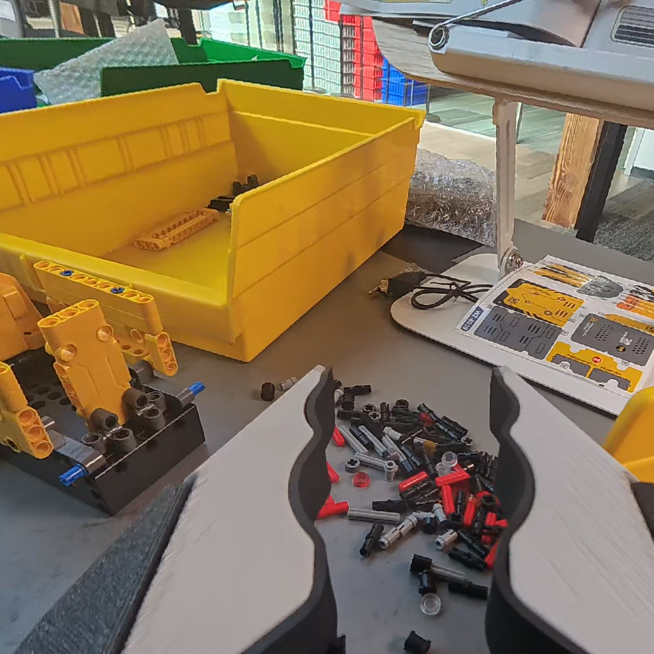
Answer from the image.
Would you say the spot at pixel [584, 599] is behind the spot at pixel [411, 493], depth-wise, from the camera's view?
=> no
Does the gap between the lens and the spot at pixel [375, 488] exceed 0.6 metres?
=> no
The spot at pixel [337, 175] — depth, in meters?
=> 0.358 metres
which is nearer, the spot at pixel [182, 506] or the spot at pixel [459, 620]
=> the spot at pixel [182, 506]
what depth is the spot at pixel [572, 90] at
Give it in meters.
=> 0.266 metres
